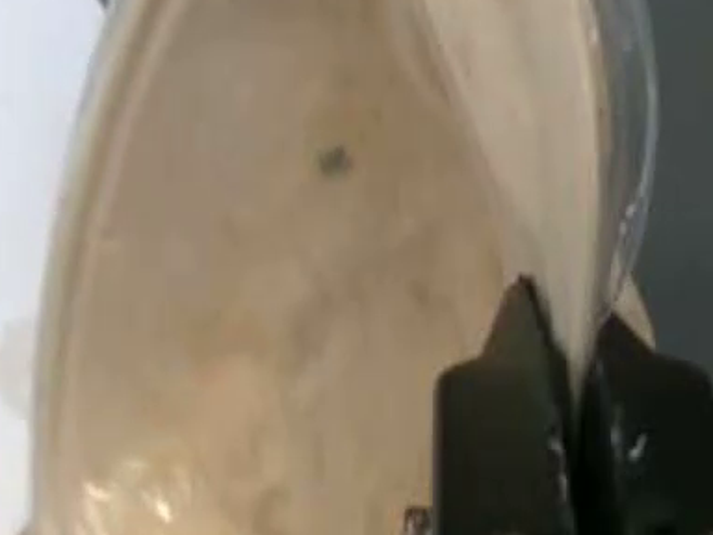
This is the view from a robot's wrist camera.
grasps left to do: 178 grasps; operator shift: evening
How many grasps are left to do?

There are 178 grasps left to do.

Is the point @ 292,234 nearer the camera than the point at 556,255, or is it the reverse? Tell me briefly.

Closer: the point at 556,255

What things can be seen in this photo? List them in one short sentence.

There is a large beige object with a see-through edge, a pair of black gripper fingers, and a white and dark grey background.

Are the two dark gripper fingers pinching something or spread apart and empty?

Pinching something

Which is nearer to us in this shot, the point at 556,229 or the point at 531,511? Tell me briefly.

The point at 531,511, it seems.

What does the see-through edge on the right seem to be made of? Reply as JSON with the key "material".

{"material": "plastic"}

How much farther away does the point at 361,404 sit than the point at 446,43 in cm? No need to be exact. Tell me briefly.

About 3 centimetres.

